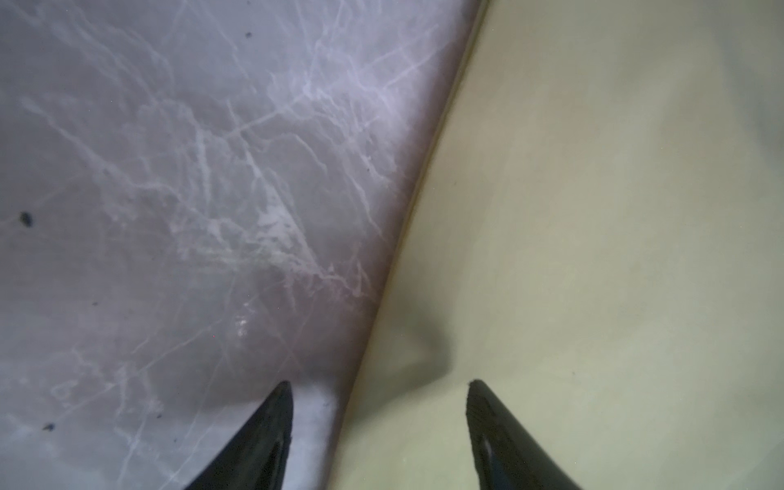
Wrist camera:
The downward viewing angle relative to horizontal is 72 degrees.
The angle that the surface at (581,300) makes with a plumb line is 84 degrees.
